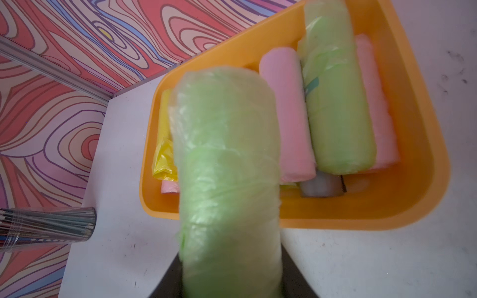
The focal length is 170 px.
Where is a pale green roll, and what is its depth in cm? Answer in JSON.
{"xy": [222, 113], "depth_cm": 6.6}
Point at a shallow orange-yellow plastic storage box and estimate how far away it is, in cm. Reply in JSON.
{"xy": [416, 178], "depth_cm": 13.5}
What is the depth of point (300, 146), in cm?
15.3
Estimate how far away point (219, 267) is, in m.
0.062
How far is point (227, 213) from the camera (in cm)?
6.3
